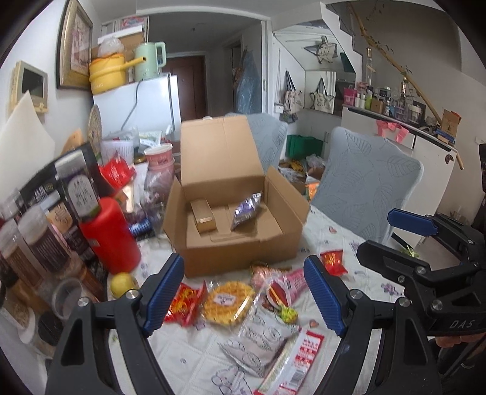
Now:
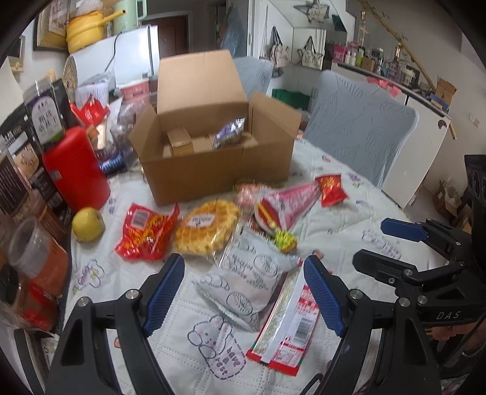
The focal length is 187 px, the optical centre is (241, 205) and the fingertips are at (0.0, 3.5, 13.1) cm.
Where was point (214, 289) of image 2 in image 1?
[234, 350]
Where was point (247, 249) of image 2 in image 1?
[259, 323]
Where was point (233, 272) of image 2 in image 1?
[248, 339]
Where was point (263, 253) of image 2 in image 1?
[270, 326]
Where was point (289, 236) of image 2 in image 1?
[292, 312]
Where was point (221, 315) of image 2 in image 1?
[237, 366]
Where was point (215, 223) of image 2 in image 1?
[235, 303]
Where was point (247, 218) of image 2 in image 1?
[260, 297]
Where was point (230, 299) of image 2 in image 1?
[244, 356]
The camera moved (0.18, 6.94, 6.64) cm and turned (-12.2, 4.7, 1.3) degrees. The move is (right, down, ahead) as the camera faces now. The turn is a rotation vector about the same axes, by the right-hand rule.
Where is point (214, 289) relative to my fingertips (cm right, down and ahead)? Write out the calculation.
In image 1: (234, 350)
Lens distortion: too large to triangulate
Depth by eye ≈ 16.5 cm
Right of the camera ≈ -2.6 cm
Down from the camera ≈ 8.1 cm
Offset = (right, down, depth) − fingertips = (-2.6, 8.1, 16.5) − (0.0, 3.5, 13.1) = (-2.6, 4.6, 3.4) cm
Between the fingers? no
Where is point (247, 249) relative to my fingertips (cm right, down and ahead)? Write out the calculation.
In image 1: (259, 323)
Lens distortion: too large to triangulate
Depth by eye ≈ 19.1 cm
Right of the camera ≈ 0.5 cm
Down from the camera ≈ 4.6 cm
Offset = (right, down, depth) − fingertips = (0.5, 4.6, 19.1) − (0.0, 3.5, 13.1) = (0.5, 1.1, 6.0) cm
Between the fingers? no
